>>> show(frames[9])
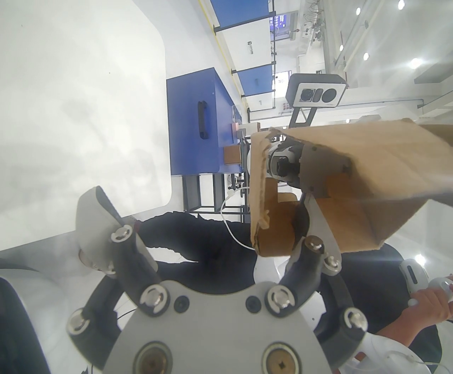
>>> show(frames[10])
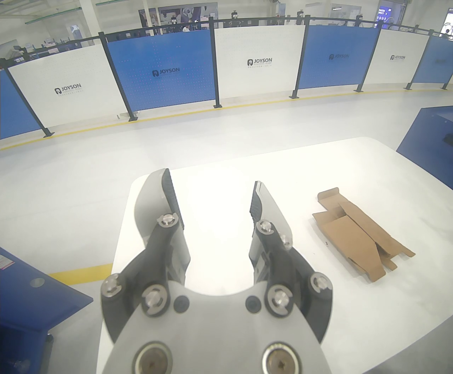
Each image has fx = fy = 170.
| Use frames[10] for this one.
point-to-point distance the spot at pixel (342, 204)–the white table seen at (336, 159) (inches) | 10 |
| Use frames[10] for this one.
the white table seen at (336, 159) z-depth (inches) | 24 |
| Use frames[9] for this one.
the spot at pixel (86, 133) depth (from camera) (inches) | 13 |
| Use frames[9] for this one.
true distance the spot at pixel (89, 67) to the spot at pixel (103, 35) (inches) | 4 |
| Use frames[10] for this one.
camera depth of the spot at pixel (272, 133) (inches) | 87 |
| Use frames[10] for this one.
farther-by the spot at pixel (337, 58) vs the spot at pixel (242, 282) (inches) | 94 |
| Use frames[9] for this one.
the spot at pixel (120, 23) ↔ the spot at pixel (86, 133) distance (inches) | 13 |
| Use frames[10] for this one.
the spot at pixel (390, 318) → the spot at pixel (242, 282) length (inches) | 11 |
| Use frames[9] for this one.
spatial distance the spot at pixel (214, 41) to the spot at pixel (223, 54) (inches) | 24 |
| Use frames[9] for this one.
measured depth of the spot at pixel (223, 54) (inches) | 148 |
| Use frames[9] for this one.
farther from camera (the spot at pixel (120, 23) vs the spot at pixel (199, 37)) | spot at pixel (199, 37) |
